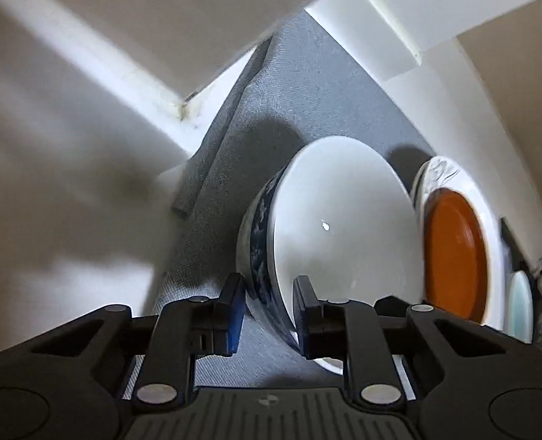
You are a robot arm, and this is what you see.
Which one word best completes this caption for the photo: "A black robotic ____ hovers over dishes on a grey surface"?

Gripper

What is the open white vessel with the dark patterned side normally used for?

It is normally used for holding food or drink.

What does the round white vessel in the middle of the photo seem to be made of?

Glazed ceramic

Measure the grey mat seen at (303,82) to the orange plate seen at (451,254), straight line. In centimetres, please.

21.7

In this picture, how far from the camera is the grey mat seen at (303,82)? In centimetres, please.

26.1

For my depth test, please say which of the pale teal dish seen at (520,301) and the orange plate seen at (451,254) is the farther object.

pale teal dish

